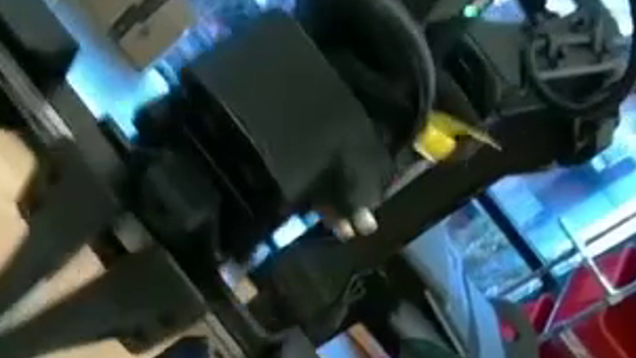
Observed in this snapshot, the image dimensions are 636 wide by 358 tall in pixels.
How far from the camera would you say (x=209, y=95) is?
0.613ft

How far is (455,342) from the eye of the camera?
3.728 ft

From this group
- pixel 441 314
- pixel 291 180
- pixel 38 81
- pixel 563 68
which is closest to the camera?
pixel 291 180

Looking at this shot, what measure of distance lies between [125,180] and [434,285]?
2.909 feet

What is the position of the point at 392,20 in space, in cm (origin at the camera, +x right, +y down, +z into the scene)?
(2.3, -5.0, 22.9)

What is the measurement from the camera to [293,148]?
190mm

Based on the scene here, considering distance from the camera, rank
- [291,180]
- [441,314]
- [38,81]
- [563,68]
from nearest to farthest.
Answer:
[291,180] < [38,81] < [563,68] < [441,314]

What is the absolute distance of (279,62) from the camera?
0.631 feet

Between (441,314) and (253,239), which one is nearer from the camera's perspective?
(253,239)

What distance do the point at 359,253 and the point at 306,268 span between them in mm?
51

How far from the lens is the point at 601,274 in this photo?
2.28 meters

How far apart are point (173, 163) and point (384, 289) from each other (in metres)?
0.85

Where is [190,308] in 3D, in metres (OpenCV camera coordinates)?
(-0.040, 0.040, 0.208)

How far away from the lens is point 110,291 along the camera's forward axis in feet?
0.67

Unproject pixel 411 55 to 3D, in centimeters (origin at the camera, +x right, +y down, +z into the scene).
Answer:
(2.9, -4.0, 23.5)

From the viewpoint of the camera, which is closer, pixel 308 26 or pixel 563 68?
pixel 308 26

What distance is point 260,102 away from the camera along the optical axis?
0.19 metres

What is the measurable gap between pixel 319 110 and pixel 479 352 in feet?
3.55

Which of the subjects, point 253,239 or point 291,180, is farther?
point 253,239

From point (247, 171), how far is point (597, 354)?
2.26 metres

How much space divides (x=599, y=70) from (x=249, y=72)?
0.31m

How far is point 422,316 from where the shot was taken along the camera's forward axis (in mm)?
1111

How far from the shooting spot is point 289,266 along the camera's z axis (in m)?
0.63
